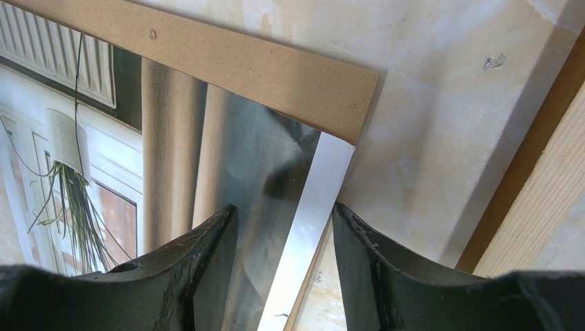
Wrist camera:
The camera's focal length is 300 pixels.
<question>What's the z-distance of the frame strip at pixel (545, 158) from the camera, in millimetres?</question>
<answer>96 millimetres</answer>
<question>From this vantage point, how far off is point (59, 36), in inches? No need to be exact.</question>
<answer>7 inches</answer>
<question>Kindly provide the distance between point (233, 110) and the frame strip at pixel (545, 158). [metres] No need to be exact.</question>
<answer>0.13 metres</answer>
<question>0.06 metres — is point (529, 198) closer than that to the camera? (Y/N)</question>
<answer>N</answer>
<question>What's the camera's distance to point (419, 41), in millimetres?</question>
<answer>108 millimetres</answer>
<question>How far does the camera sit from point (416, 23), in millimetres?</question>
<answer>106 millimetres</answer>
